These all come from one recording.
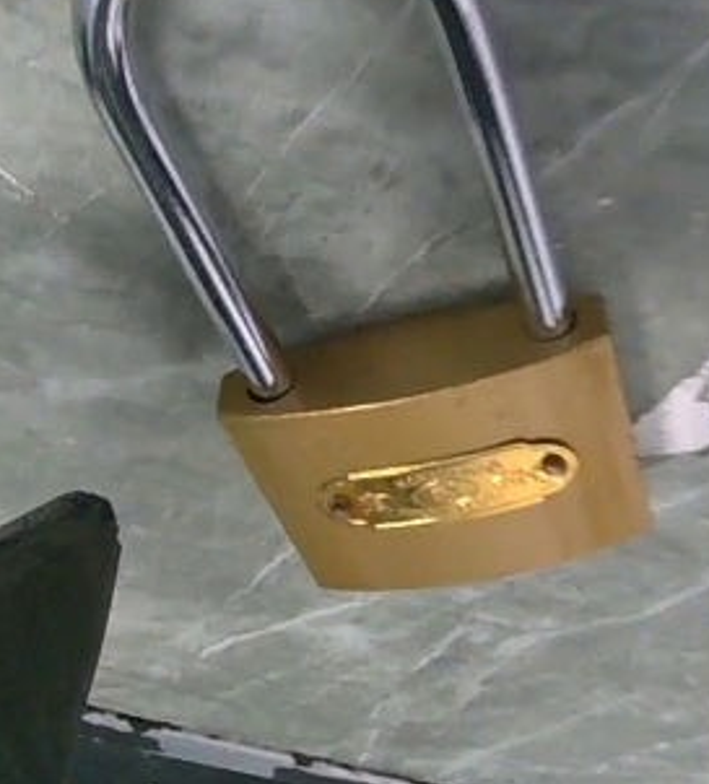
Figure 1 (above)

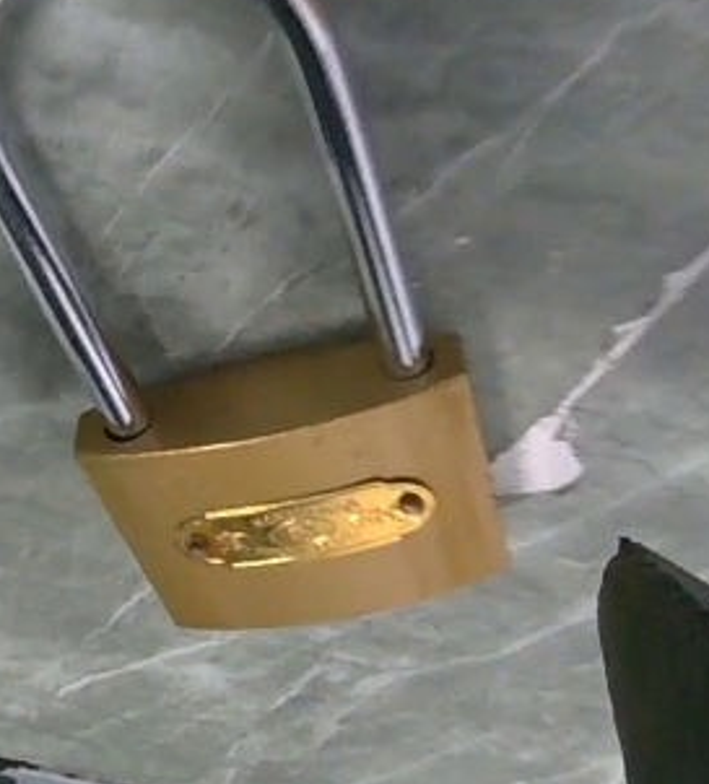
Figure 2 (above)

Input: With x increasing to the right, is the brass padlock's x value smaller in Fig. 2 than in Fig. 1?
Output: Yes
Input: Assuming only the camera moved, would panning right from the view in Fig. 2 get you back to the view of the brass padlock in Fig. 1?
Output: No
